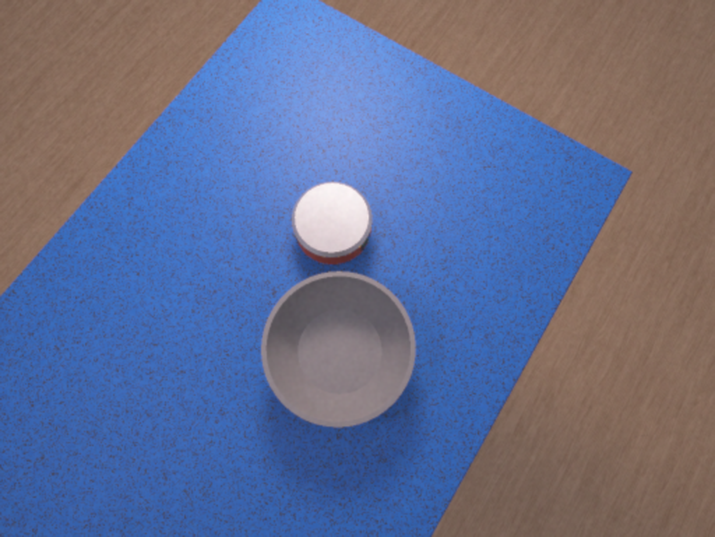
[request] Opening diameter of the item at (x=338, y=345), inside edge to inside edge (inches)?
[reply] 5.3 in
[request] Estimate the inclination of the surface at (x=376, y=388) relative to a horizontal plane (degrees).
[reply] 49 deg
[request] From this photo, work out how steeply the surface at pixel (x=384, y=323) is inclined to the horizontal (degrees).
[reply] 49 deg
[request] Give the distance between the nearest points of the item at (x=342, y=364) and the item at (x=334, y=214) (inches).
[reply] 1.0 in
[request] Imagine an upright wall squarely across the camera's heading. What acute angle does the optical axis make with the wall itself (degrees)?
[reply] 16 deg
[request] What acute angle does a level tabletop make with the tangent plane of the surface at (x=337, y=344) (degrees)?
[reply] 0 deg
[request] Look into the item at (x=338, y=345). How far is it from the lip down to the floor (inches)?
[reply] 1.6 in
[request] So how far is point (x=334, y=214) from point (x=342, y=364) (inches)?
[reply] 6.1 in
